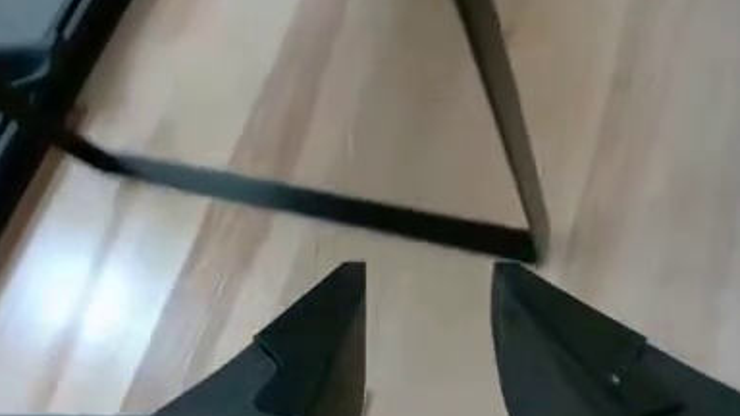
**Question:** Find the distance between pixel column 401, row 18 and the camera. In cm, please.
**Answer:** Maybe 26 cm.

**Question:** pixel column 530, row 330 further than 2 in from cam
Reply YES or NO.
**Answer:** YES

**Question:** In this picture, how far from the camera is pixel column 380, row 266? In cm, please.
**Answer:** Close to 22 cm.

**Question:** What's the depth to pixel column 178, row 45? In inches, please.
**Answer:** The camera is 12 in from pixel column 178, row 45.

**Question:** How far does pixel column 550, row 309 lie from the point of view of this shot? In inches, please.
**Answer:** Roughly 3 in.

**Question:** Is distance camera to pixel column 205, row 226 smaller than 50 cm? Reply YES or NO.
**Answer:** YES

